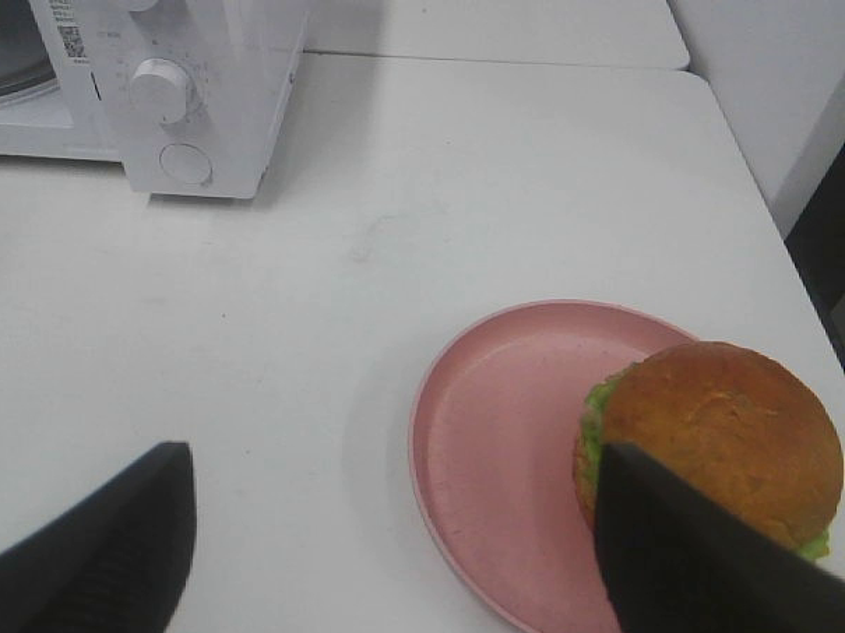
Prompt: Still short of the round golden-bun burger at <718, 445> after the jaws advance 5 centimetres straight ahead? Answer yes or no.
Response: yes

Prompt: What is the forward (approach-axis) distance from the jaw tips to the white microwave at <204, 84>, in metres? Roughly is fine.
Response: Roughly 0.38 metres ahead of the tips.

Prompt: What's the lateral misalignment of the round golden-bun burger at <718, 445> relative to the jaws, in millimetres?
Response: It comes to 127 millimetres right.

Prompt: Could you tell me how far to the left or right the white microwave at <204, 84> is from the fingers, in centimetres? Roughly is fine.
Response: Best guess: 12 centimetres left.

